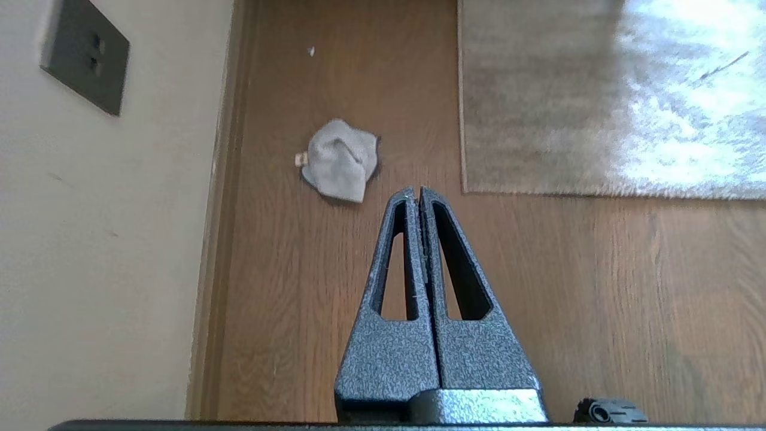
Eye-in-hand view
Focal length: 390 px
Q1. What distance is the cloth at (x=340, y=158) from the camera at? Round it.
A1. I'd say 65 cm.

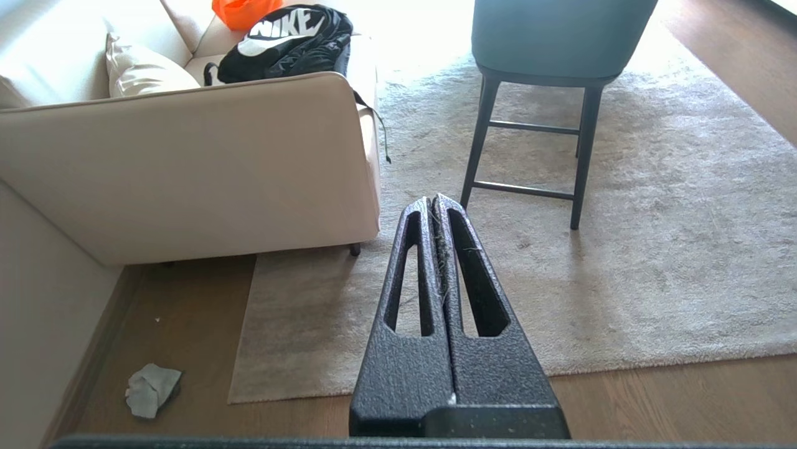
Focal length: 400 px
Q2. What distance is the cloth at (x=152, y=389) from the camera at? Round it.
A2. I'd say 105 cm.

